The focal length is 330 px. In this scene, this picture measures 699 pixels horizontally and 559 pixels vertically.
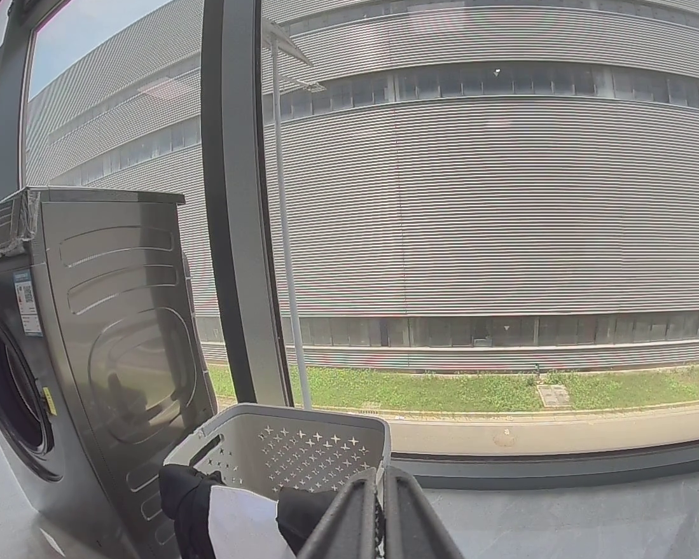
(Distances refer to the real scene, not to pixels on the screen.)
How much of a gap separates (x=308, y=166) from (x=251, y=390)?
2.012ft

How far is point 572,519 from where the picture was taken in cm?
57.1

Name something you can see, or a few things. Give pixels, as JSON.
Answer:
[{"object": "basket", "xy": [281, 446]}]

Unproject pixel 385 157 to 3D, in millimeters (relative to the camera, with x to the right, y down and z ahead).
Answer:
(90, -319, 834)

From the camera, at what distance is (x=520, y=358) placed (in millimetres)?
818

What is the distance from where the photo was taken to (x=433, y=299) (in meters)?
0.840

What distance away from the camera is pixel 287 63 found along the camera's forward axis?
84.8 cm

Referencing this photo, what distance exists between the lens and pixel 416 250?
2.750 feet

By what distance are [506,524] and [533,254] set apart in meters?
0.676

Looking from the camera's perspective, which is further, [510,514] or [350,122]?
[350,122]

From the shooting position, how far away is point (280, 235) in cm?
93.9

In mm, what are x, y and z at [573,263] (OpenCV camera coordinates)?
(565, -46, 728)

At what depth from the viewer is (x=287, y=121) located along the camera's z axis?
2.976ft

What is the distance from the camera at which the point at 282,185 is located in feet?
3.020

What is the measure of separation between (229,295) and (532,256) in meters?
0.752

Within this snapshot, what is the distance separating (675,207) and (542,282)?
1.439 ft
